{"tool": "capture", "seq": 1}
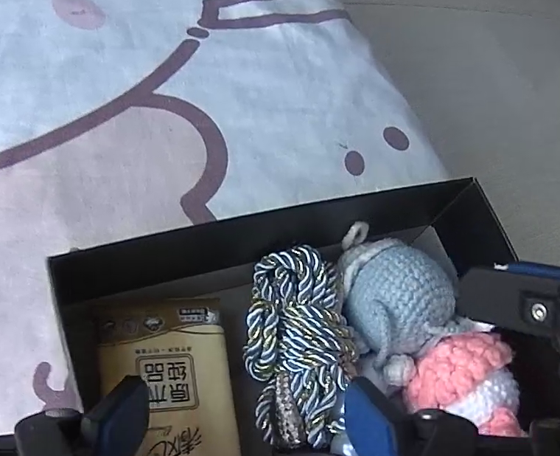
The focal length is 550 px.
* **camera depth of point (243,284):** 237 mm
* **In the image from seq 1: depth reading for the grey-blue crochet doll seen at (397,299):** 228 mm
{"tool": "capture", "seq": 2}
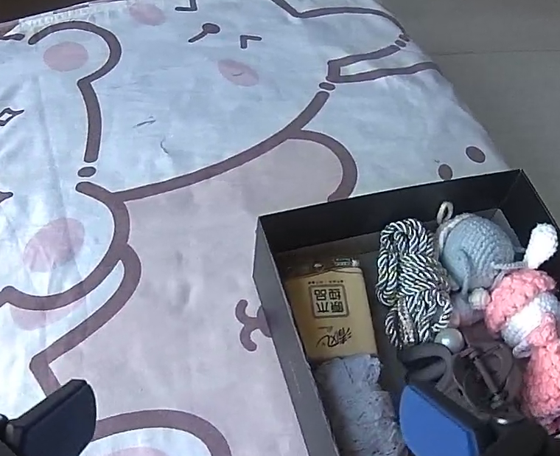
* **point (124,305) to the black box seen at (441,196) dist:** 223 mm
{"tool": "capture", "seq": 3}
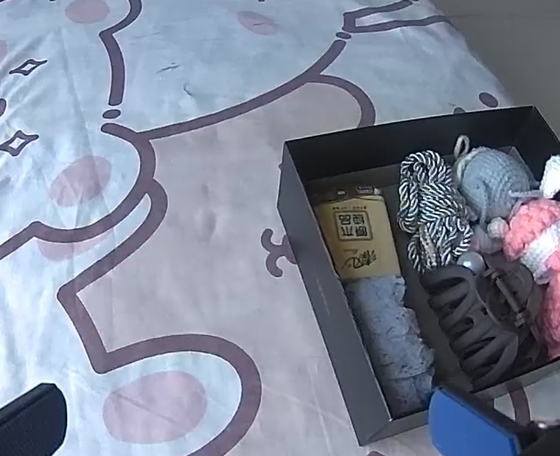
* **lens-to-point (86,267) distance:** 345 mm
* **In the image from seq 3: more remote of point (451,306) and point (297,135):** Point (297,135)
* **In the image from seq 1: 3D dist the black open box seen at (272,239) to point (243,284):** 24 mm
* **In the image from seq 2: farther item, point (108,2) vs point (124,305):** Point (108,2)
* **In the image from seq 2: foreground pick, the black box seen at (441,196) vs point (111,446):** Point (111,446)
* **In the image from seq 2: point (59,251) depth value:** 367 mm
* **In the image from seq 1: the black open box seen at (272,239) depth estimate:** 231 mm
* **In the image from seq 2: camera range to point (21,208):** 387 mm
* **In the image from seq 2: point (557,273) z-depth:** 338 mm
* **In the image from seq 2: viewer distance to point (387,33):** 556 mm
